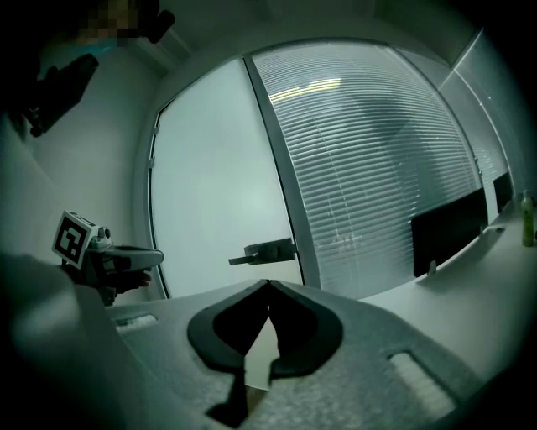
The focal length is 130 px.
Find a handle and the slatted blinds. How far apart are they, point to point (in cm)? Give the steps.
Handle: at (266, 250), depth ~ 41.1 cm
Slatted blinds: at (378, 168), depth ~ 37.4 cm
Gap in the image plane ~ 51.3 cm
Depth gap = 41.1 - 37.4 = 3.7 cm
Straight-line distance = sqrt(gap in the image plane**2 + depth gap**2) = sqrt(51.3**2 + 3.7**2) = 51.4 cm
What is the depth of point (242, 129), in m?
0.504
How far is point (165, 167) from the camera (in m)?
0.637
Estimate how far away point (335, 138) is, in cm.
41.7
